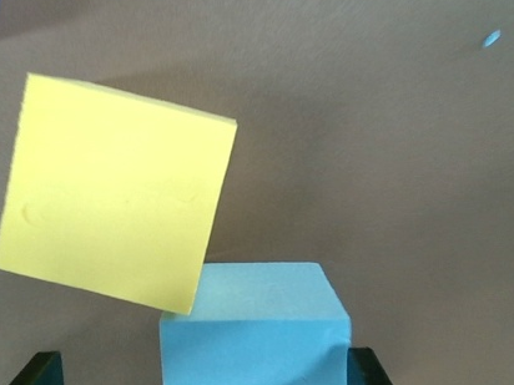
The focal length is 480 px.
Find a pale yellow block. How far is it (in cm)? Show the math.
Position in the image: (116, 171)
Endpoints: (12, 168), (212, 217)
Apparent size = sqrt((212 - 12)**2 + (217 - 168)**2) = 206 px
Physical size ~ 6.0 cm
Distance from the camera = focal length * physical size / apparent size = 480 * 6.0 / 206 = 14.0 cm
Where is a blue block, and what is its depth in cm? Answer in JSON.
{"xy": [255, 360], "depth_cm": 14.9}
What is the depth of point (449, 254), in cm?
20.4
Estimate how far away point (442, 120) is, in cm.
19.6
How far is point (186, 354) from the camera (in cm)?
14.8
